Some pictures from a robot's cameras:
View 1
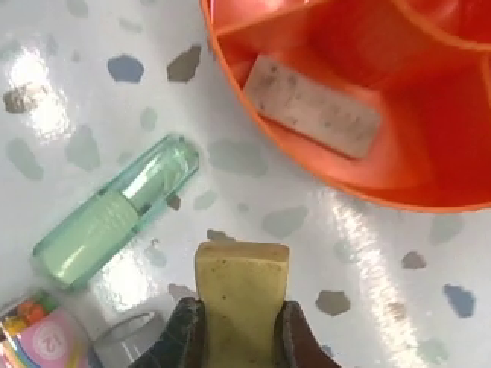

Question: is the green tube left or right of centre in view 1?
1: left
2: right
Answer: 1

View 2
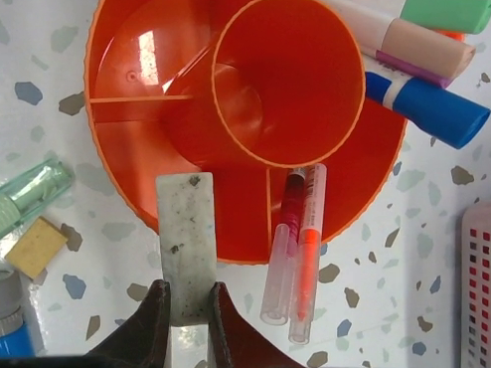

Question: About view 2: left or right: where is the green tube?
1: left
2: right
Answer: 2

